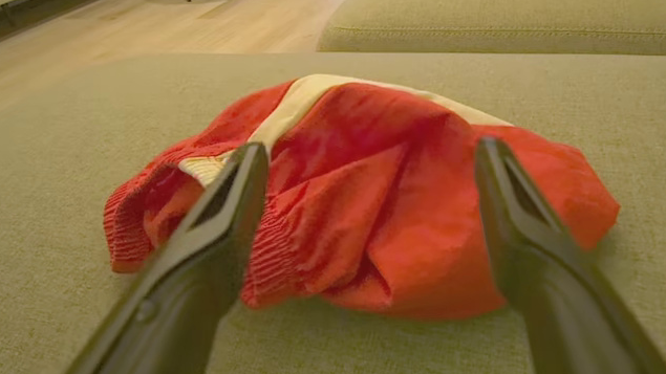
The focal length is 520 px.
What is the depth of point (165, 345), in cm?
6.6
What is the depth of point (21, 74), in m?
1.75
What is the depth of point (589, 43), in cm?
62.5
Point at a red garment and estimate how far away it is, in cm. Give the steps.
Position in the image: (368, 239)
Opposite edges: (355, 308), (369, 82)
Size in pixels = √((369 - 355)² + (308 - 82)²) = 226 px
True size ≈ 9.6 cm
Depth = focal length · true size / size in pixels = 520 · 9.6 / 226 = 22.1 cm
